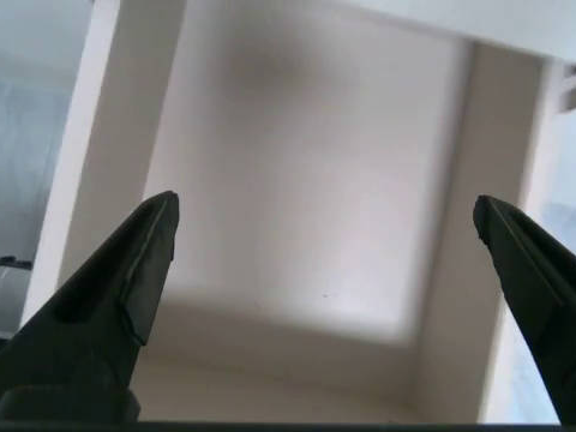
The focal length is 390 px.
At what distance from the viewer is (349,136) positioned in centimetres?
38.7

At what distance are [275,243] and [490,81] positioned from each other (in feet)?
0.826

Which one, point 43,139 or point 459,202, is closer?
point 459,202

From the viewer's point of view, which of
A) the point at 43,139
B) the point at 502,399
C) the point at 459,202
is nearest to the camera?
the point at 502,399

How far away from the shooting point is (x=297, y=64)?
38.4cm

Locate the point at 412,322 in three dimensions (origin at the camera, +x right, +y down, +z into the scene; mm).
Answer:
(129, 110, 401)

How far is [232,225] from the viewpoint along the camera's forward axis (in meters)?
0.393

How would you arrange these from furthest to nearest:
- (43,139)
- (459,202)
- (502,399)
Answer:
(43,139) → (459,202) → (502,399)

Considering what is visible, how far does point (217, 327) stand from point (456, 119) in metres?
0.321

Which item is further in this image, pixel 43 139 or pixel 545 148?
pixel 43 139

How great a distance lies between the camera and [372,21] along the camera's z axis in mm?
378

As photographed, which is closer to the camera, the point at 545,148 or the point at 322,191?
the point at 545,148

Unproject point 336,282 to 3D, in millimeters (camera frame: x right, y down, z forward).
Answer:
(50, 68, 399)

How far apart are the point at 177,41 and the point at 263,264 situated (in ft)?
0.764

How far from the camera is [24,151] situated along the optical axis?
0.722m

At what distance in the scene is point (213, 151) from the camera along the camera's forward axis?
0.387m

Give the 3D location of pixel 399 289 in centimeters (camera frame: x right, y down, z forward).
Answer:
(11.5, 7.6, 40.0)

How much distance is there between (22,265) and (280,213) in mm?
386

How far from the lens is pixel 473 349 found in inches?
11.55

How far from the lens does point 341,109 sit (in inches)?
15.20

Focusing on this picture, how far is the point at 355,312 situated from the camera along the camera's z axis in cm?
40.1

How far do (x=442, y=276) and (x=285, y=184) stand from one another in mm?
177

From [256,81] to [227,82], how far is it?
2.8cm
